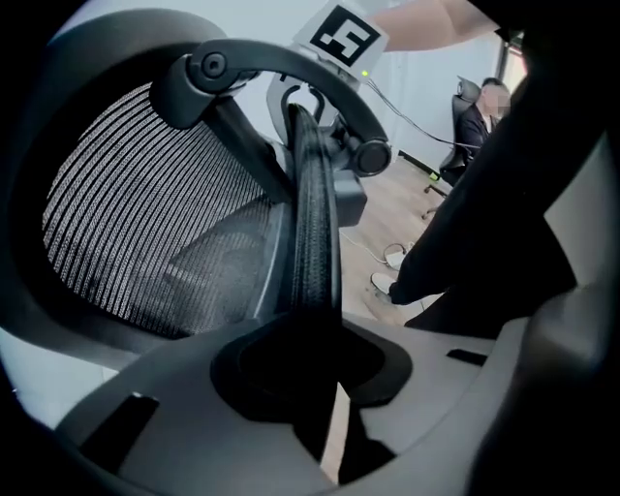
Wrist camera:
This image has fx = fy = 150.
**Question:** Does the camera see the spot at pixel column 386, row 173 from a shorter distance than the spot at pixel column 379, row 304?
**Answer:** No.

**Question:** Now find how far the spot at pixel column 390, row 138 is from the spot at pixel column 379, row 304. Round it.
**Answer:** About 2.2 m.

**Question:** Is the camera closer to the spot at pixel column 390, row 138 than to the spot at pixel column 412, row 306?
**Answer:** No.

